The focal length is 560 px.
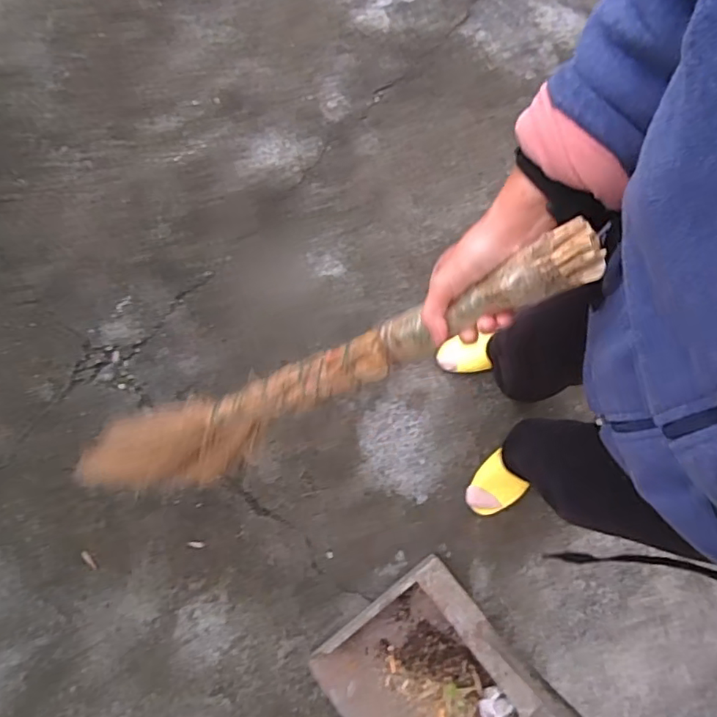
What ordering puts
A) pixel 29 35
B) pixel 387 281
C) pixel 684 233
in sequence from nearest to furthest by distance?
pixel 684 233 < pixel 387 281 < pixel 29 35

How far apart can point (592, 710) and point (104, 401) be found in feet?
3.836

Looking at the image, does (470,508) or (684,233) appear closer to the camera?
(684,233)

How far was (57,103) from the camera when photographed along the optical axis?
1.403 metres

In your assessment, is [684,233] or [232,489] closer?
[684,233]

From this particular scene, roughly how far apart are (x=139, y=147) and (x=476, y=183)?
81.6 centimetres

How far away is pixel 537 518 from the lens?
3.803 feet

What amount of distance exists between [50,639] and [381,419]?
0.804 m

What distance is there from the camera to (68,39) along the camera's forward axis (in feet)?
4.720

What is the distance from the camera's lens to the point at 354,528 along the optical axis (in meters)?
1.171

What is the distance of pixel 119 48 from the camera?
1417mm

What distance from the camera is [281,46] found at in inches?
55.50

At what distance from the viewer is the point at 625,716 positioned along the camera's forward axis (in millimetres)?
1081

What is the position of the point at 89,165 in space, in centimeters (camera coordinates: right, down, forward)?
(-64.3, -46.1, 134.8)

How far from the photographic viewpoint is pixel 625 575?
113.4cm

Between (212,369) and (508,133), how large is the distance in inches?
35.15

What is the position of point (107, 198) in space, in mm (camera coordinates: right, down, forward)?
(-590, -377, 1328)

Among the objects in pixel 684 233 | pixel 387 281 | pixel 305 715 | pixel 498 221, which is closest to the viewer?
pixel 684 233

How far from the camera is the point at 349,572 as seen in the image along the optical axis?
3.779ft

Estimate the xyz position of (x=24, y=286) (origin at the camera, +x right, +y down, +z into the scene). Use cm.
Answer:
(-76.5, -16.5, 129.3)

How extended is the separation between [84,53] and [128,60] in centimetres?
11.4

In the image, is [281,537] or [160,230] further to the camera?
[160,230]

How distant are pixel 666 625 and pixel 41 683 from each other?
4.061 feet
